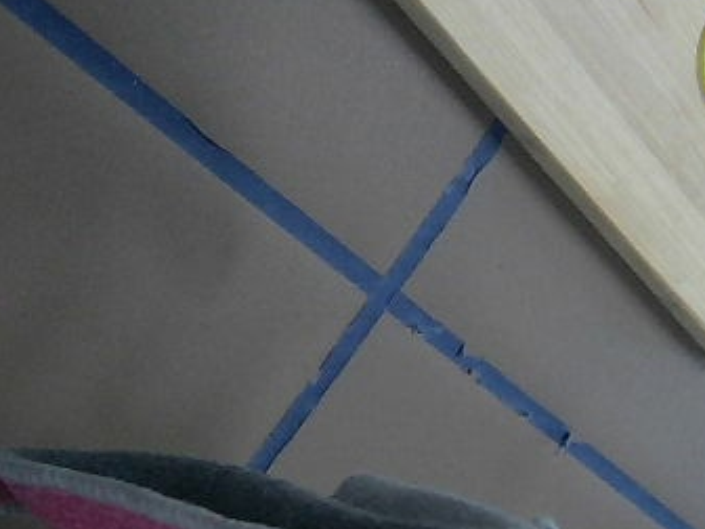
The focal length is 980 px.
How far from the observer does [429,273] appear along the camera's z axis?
0.407 m

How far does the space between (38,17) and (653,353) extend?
0.310 metres

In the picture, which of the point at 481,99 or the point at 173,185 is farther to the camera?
the point at 481,99

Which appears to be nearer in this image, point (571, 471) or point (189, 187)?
point (189, 187)

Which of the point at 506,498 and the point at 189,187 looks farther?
the point at 506,498

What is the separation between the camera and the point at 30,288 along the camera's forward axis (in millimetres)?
341

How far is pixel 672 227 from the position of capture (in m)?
0.438

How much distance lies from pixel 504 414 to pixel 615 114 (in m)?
0.140

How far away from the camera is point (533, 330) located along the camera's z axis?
1.425 ft

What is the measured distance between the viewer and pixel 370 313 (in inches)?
15.67

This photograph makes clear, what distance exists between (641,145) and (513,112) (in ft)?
0.222

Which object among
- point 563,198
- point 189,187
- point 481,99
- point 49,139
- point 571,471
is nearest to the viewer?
point 49,139

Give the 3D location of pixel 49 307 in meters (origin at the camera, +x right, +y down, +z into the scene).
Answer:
(-0.105, 0.015, 0.345)

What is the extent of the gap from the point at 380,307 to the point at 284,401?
55 mm

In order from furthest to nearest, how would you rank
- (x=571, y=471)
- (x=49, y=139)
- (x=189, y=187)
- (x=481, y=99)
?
(x=571, y=471), (x=481, y=99), (x=189, y=187), (x=49, y=139)

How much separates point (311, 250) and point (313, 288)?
0.050 ft

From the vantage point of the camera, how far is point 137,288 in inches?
14.05

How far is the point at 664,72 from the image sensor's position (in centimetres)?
41.9

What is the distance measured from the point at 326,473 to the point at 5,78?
0.635 ft

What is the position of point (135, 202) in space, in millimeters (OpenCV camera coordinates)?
(-76, -21, 351)

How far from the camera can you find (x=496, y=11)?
0.380 m

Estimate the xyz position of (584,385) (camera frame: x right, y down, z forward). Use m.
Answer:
(0.109, 0.057, 0.453)

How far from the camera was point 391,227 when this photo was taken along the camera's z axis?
0.395 m
